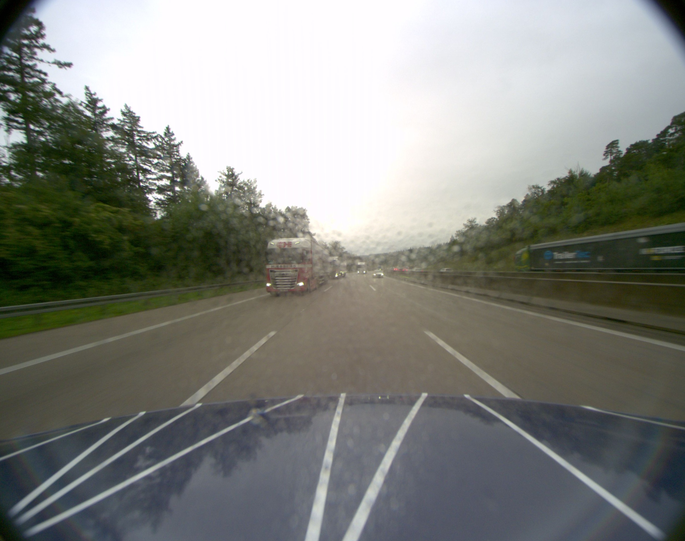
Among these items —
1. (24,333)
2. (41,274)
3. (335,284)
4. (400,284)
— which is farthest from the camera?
(335,284)

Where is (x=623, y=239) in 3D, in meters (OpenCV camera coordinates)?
(21.20, -2.53, 18.21)

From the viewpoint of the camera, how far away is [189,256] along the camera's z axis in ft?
72.1

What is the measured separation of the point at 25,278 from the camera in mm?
10174

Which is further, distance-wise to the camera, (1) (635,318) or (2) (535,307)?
(2) (535,307)

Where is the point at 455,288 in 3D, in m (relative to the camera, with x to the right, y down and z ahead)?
(7.45, 1.03, 16.10)

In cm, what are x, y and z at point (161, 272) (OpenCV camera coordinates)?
(-1570, -6, 2076)

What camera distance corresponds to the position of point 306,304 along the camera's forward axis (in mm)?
11875

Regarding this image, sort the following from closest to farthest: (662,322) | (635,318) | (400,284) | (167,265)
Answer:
(662,322) < (635,318) < (167,265) < (400,284)

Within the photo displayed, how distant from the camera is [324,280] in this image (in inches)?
1001

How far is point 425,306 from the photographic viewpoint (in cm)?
1025

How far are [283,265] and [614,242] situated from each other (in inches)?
998

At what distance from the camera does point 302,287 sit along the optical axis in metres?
14.8

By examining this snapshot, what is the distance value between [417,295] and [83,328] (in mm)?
14397

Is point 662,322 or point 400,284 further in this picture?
point 400,284

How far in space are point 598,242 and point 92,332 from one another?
31912 mm

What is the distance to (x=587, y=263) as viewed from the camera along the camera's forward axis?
2113cm

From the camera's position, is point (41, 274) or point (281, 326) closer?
point (281, 326)

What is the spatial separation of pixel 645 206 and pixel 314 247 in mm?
45593

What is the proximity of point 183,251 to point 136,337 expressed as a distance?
58.7 feet

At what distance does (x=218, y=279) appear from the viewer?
23921mm

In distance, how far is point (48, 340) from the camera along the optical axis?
21.0ft

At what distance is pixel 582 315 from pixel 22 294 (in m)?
21.0
